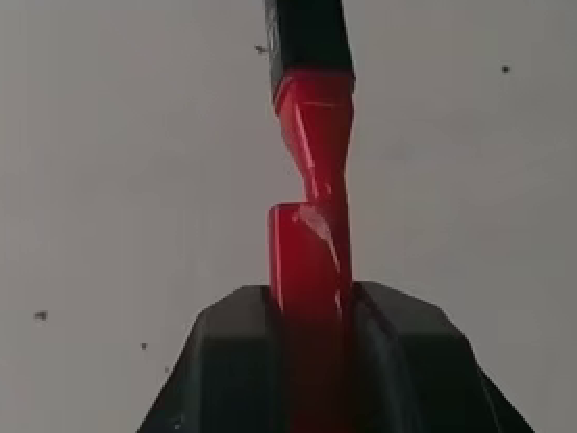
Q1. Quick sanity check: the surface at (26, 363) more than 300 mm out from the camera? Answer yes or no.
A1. No

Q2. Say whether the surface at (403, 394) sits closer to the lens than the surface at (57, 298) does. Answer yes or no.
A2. Yes

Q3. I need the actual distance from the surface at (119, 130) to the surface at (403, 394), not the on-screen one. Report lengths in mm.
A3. 149

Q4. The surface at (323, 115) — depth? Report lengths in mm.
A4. 103

